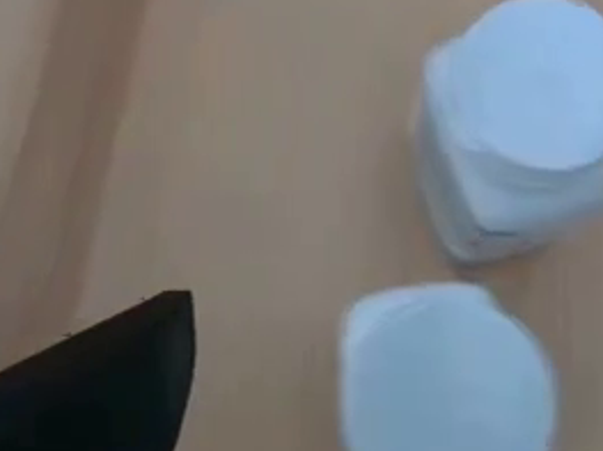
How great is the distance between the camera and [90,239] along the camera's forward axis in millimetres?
230

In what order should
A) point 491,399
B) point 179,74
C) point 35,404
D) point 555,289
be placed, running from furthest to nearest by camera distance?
point 179,74, point 555,289, point 491,399, point 35,404

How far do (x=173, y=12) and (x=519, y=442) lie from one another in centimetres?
17.5

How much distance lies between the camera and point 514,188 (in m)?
0.154

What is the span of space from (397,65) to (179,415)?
0.160 meters

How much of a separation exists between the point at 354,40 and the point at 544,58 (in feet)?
0.333

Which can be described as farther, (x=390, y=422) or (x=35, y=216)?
(x=35, y=216)

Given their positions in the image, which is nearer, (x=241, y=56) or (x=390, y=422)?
(x=390, y=422)

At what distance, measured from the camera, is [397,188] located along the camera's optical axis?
22.7 centimetres

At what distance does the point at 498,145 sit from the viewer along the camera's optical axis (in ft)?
0.470

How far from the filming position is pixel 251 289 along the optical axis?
224 millimetres

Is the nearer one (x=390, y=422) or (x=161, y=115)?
(x=390, y=422)

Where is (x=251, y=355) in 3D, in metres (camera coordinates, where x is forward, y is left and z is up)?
(0.220, 0.014, -0.038)

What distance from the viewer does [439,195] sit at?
0.195 m

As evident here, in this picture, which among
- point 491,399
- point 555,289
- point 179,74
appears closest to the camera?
point 491,399

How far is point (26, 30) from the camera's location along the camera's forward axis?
0.245 metres

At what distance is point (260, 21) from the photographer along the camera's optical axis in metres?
0.241

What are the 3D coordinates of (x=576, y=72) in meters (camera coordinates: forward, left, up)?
(0.144, -0.056, 0.031)

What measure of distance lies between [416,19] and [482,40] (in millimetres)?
95

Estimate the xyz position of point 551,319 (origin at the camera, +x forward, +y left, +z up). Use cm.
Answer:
(21.6, -7.5, -2.8)

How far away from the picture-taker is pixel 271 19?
0.792ft

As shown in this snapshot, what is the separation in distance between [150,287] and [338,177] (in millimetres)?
64

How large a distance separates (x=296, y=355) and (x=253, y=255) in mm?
33
